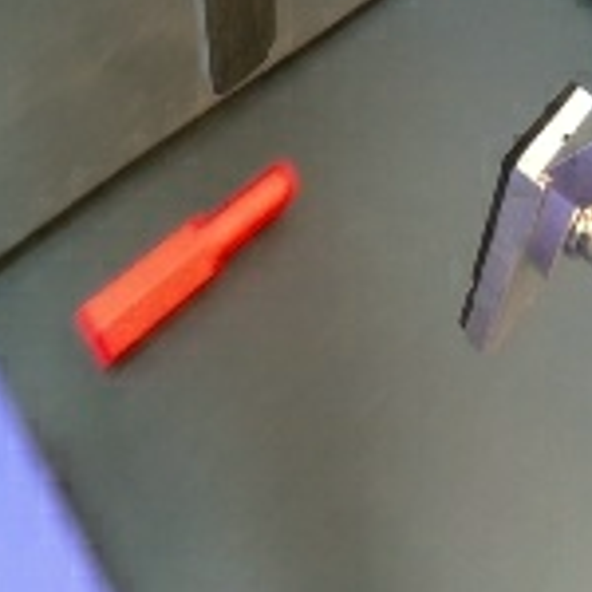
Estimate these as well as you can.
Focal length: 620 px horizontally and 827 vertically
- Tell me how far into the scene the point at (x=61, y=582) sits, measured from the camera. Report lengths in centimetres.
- 16.5cm
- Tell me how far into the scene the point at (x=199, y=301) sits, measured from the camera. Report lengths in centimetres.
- 27.0cm
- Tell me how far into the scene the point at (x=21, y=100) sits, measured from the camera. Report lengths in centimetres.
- 27.0cm
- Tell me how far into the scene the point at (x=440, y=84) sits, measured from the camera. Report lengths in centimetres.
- 33.2cm
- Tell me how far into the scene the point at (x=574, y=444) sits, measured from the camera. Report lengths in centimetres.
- 24.1cm
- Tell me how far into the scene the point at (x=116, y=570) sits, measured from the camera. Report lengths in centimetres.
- 21.9cm
